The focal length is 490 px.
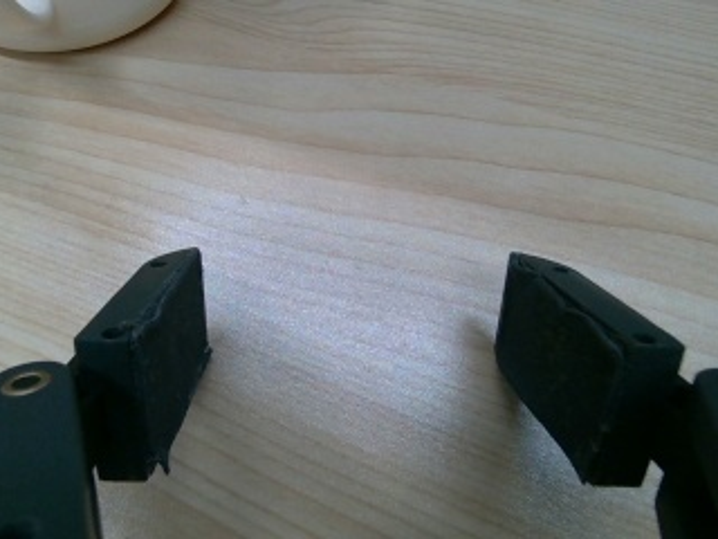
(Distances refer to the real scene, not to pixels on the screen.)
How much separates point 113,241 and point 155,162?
2.6 cm

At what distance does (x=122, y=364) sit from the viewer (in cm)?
6.1

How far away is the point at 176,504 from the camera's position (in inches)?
3.48

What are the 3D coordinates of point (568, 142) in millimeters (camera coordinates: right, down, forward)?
(59, -36, 143)

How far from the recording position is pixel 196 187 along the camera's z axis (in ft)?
0.407

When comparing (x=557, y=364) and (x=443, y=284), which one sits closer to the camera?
(x=557, y=364)

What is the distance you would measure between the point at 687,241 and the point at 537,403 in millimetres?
77

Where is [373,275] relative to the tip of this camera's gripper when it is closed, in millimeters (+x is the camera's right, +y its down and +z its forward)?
(5, -5, 4)

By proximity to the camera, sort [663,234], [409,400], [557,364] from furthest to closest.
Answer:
[663,234], [409,400], [557,364]

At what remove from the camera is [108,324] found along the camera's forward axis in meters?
0.063

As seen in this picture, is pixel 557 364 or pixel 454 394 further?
pixel 454 394

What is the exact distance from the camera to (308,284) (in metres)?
0.114

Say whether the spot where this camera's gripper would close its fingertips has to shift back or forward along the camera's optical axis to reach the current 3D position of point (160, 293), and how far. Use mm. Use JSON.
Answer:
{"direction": "back", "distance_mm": 41}

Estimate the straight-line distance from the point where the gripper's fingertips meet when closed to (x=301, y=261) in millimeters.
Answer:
15

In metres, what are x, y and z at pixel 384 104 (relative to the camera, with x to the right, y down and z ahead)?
(0.007, -0.049, 0.145)

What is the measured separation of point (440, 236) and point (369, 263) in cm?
2.0

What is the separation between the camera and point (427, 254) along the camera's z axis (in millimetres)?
121

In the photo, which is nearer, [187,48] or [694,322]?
[694,322]

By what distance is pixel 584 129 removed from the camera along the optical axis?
0.146m

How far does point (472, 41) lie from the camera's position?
6.36 inches

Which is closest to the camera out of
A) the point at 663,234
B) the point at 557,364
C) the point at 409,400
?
the point at 557,364

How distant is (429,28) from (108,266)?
0.126 m

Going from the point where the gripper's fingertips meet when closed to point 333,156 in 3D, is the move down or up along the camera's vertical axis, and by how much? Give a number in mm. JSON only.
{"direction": "up", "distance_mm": 37}

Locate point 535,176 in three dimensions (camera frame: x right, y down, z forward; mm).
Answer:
(47, -25, 136)

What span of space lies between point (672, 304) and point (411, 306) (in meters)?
0.061

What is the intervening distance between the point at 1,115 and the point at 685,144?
0.196 m

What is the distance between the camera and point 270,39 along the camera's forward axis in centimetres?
15.4
